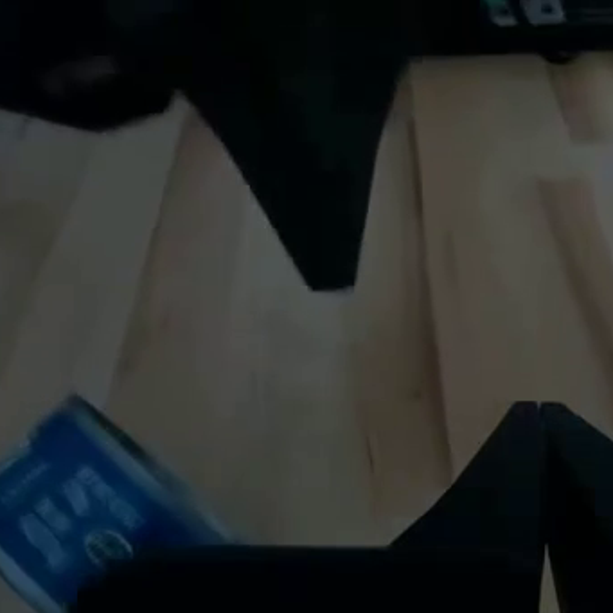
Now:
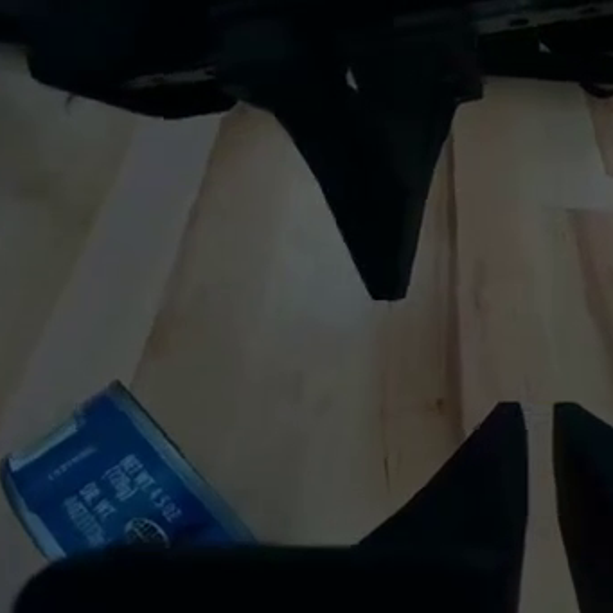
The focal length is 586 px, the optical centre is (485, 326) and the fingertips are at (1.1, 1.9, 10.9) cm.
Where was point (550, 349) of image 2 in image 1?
[529, 323]
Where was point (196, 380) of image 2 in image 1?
[173, 393]
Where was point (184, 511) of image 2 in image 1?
[147, 520]
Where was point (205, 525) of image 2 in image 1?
[167, 532]
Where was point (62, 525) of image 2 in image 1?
[18, 544]
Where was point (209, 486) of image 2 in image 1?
[181, 493]
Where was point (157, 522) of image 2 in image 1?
[119, 532]
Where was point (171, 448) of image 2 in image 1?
[130, 457]
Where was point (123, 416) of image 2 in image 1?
[75, 429]
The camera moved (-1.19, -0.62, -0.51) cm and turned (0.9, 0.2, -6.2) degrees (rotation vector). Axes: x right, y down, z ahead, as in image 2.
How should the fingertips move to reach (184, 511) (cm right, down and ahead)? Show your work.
In image 1: (147, 520)
Lens distortion: small
Corrected for the turn = (147, 520) rotated by (-0.9, -0.2, 6.2) degrees = (123, 493)
Shift in x = 123 - 184 = -61 px
Pixels from centre = 123 - 485 = -362 px
Depth = (focal length * move right - pixels from centre * move ahead) / shift = (586 * (-1.19) - (-362) * (-0.51)) / (-61) = (-697.34 - 184.62) / (-61) = -881.96 / (-61) = 14.5 cm
Right of the camera = (x - centre x) * depth / focal length = (184 - 485) * 14.5 / 586 = -7.4 cm
Down from the camera = (y - centre y) * depth / focal length = (511 - 326) * 14.5 / 586 = 4.6 cm
Offset = (right, down, depth) - fingertips = (-7.4, 4.6, 14.5) - (1.1, 1.9, 10.9) = (-8.5, 2.7, 3.6) cm
Is that point where the fingertips would close? no
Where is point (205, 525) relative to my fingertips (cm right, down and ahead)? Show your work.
In image 1: (167, 532)
Lens distortion: small
Corrected for the turn = (167, 532) rotated by (-0.9, -0.2, 6.2) degrees = (142, 507)
Shift in x = 142 - 205 = -63 px
Pixels from centre = 142 - 485 = -343 px
Depth = (focal length * move right - pixels from centre * move ahead) / shift = (586 * (-1.19) - (-343) * (-0.51)) / (-63) = (-697.34 - 174.93) / (-63) = -872.27 / (-63) = 13.8 cm
Right of the camera: about -6.7 cm
Down from the camera: about 4.8 cm
Offset = (right, down, depth) - fingertips = (-6.7, 4.8, 13.8) - (1.1, 1.9, 10.9) = (-7.8, 2.9, 2.9) cm
Is that point where the fingertips would close? no
